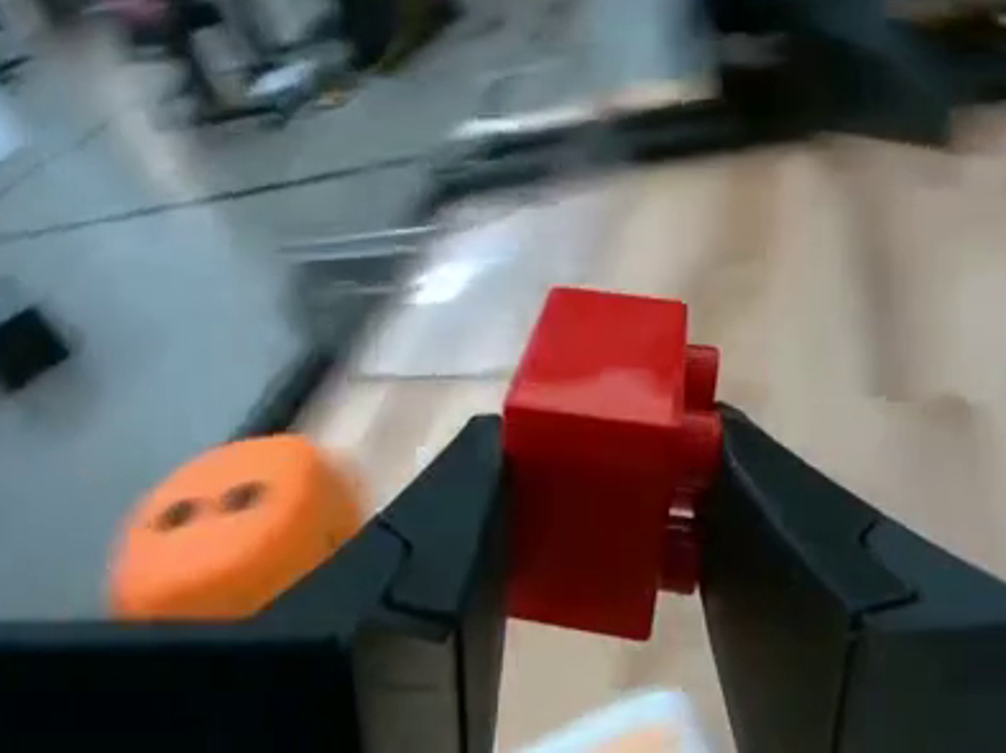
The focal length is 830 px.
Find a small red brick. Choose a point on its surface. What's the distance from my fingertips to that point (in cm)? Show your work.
Where the fingertips would meet: at (602, 445), depth ≈ 11.0 cm
Small red brick: at (598, 460), depth ≈ 9.0 cm
Ahead = object depth − fingertip depth = 9.0 − 11.0 = -2.0 cm
Right of the fingertips ≈ -0.2 cm
Down from the fingertips ≈ -0.2 cm
Straight-line distance = √(ahead² + right² + down²) = √((-2.0)² + (-0.2)² + (-0.2)²) = 2.0 cm
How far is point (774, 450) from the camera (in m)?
0.09
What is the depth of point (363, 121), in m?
3.73
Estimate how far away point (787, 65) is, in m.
0.28
